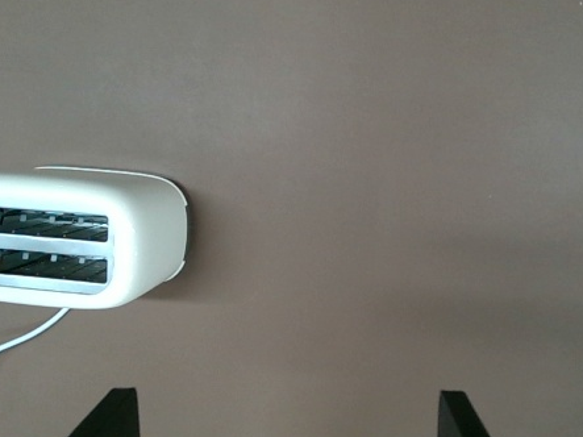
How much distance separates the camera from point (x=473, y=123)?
Point (x=473, y=123) sits about 60.4 cm away.
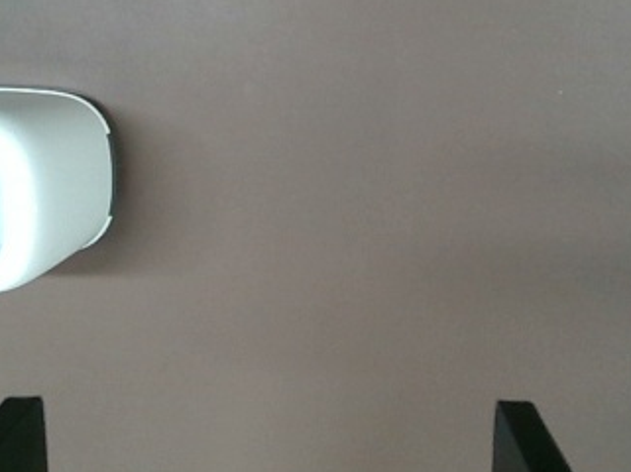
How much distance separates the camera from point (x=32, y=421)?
Point (x=32, y=421) sits about 14.9 cm away.
